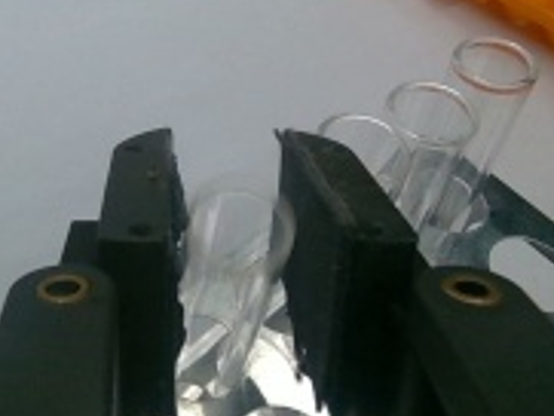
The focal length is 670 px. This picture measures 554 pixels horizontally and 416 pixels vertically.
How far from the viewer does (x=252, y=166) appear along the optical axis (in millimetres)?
255

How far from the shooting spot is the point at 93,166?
240 mm

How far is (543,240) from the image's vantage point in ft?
0.48

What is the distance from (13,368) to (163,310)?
24mm

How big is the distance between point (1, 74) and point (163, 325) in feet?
0.72

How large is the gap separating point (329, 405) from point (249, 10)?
260 mm

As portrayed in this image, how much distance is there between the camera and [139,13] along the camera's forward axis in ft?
0.99

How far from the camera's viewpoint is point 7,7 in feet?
0.95

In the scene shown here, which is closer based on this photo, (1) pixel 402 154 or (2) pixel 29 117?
(1) pixel 402 154

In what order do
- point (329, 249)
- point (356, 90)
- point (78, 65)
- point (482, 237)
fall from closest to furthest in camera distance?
point (329, 249) → point (482, 237) → point (78, 65) → point (356, 90)

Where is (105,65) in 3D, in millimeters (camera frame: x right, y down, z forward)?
(-74, -61, 276)

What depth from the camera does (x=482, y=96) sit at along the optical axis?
0.362ft

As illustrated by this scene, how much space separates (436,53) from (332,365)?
26.0 centimetres

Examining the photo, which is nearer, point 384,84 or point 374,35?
point 384,84

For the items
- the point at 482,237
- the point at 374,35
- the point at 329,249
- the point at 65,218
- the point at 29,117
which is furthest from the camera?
the point at 374,35

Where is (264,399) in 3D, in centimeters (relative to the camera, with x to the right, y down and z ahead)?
(-0.2, 2.8, 10.0)

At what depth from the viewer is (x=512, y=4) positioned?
0.33 metres

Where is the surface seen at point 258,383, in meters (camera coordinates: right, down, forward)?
(-0.003, 0.026, 0.101)

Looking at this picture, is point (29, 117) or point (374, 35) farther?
point (374, 35)

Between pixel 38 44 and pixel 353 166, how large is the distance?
0.23 metres

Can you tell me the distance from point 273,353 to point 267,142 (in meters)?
0.17

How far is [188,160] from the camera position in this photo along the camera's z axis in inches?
9.88

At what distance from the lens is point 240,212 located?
3.52 inches
